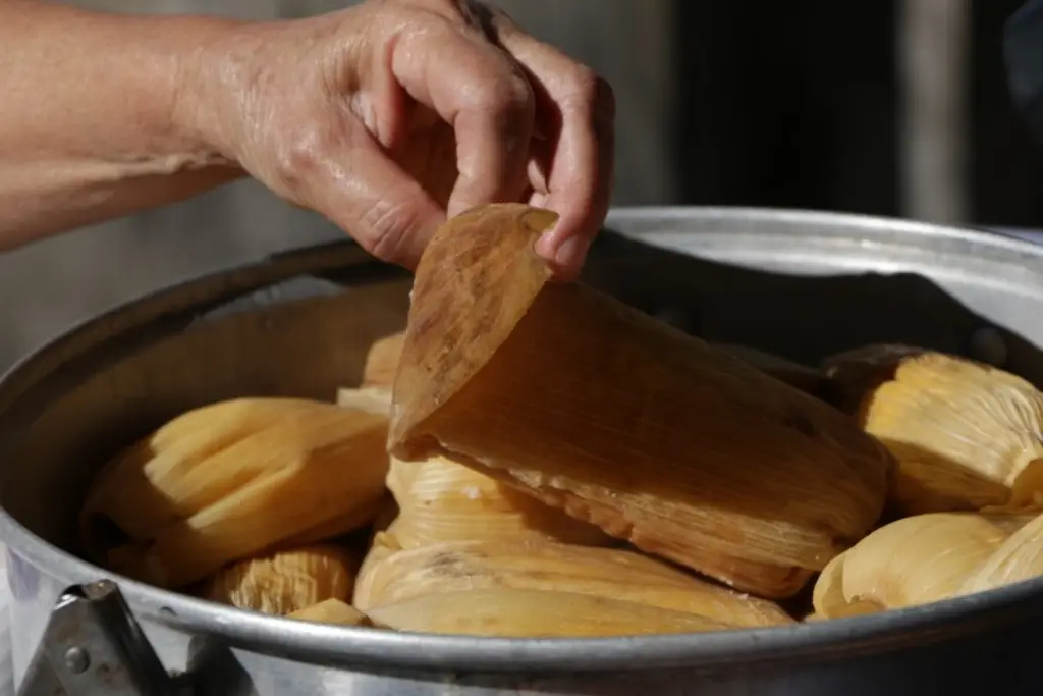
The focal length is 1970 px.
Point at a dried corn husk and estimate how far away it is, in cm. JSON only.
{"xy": [622, 414], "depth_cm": 57.1}
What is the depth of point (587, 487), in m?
0.57
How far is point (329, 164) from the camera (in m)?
0.61
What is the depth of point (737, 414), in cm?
58.2
